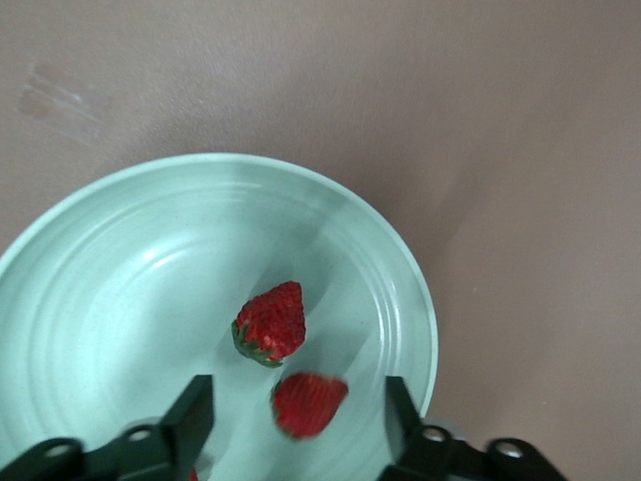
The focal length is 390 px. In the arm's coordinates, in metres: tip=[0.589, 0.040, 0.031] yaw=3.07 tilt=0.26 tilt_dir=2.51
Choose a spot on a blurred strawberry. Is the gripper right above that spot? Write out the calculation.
Blurred strawberry: at (308, 403)
Spot straight below the gripper: (289, 357)
Error right in the image ≈ 0.007 m
Error up in the image ≈ -0.019 m
Image right, in the arm's axes = (cos(yaw), sin(yaw)) = (cos(3.07), sin(3.07)) = (-0.997, 0.072)
Image up, in the arm's axes = (-sin(yaw), cos(yaw)) = (-0.072, -0.997)
Move = error right * image right + error up * image up = 0.007 * (-0.997, 0.072) + (-0.019) * (-0.072, -0.997) = (-0.006, 0.019) m
Target = tip + move = (0.589, 0.040) + (-0.006, 0.019) = (0.583, 0.059) m
Length of the move = sqrt((-0.006)^2 + 0.019^2) = 0.01992 m
Lined up (within 0.02 m)? 0.01992 < 0.02, so yes
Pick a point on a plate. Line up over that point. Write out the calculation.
Plate: at (120, 252)
Spot straight below the gripper: (289, 357)
Error right in the image ≈ -0.071 m
Error up in the image ≈ 0.058 m
Image right, in the arm's axes = (cos(yaw), sin(yaw)) = (cos(3.07), sin(3.07)) = (-0.997, 0.072)
Image up, in the arm's axes = (-sin(yaw), cos(yaw)) = (-0.072, -0.997)
Move = error right * image right + error up * image up = -0.071 * (-0.997, 0.072) + 0.058 * (-0.072, -0.997) = (0.067, -0.063) m
Target = tip + move = (0.589, 0.040) + (0.067, -0.063) = (0.656, -0.023) m
Length of the move = sqrt(0.067^2 + (-0.063)^2) = 0.092 m
Lined up already (within 0.02 m)? 0.092 >= 0.02, so no
